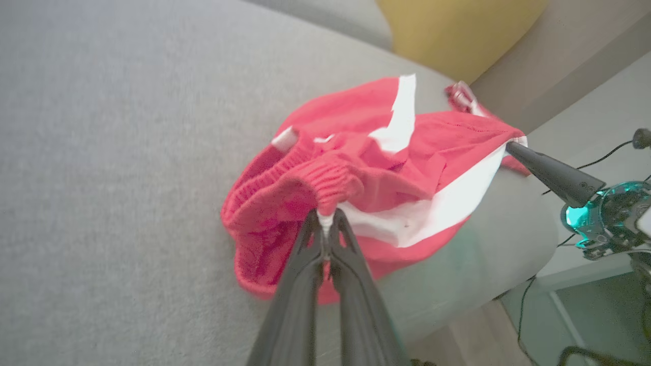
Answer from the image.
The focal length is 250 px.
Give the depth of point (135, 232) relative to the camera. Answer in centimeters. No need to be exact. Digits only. 15
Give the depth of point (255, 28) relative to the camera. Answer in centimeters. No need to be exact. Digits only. 29
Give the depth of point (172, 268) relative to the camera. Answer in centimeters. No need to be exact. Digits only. 15
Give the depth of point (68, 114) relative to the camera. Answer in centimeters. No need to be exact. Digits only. 16
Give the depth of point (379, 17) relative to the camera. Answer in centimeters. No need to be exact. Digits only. 66
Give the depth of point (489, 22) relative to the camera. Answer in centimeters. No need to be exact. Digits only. 65
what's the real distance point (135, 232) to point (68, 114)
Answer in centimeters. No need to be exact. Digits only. 9
